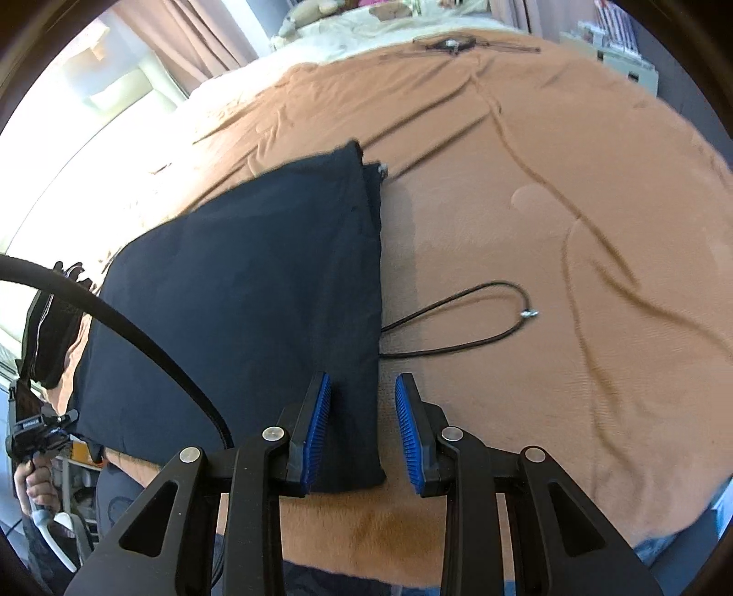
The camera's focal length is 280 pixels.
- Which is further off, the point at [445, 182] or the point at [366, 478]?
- the point at [445, 182]
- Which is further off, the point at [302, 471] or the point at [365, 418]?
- the point at [365, 418]
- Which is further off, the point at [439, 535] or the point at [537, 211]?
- the point at [537, 211]
